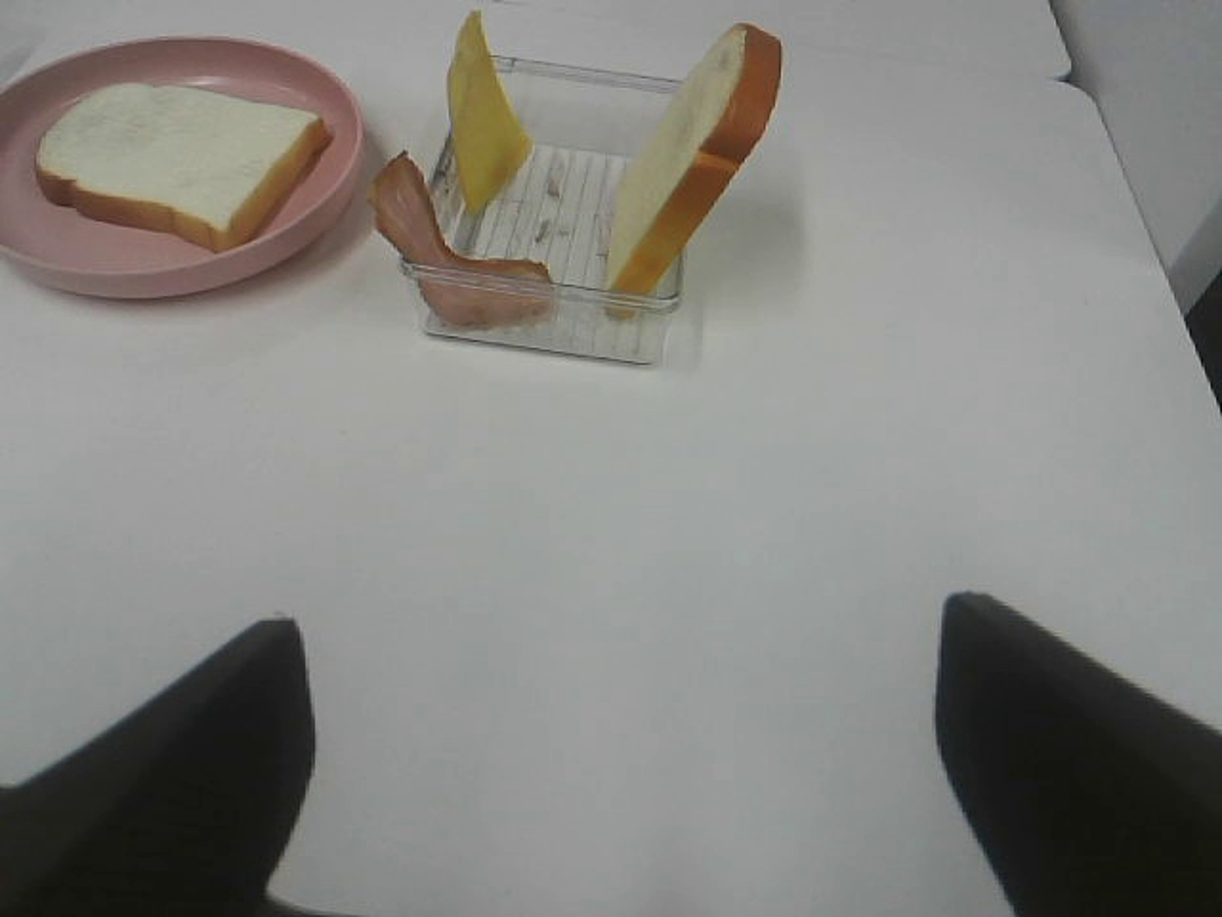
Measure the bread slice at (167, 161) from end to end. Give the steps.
Real size ≈ 12.8 cm
Edge pixels: (44, 136), (291, 187)
Size in pixels = √((291 − 44)² + (187 − 136)²) = 252 px
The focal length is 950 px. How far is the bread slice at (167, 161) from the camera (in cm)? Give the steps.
Depth = focal length × real size ÷ size in pixels = 950 × 12.8 ÷ 252 = 48.3 cm
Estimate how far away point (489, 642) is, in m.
0.374
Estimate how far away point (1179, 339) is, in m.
0.512
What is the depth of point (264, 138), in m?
0.522
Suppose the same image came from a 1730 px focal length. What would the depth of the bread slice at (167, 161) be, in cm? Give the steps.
Depth = focal length × real size ÷ size in pixels = 1730 × 12.8 ÷ 252 = 87.9 cm
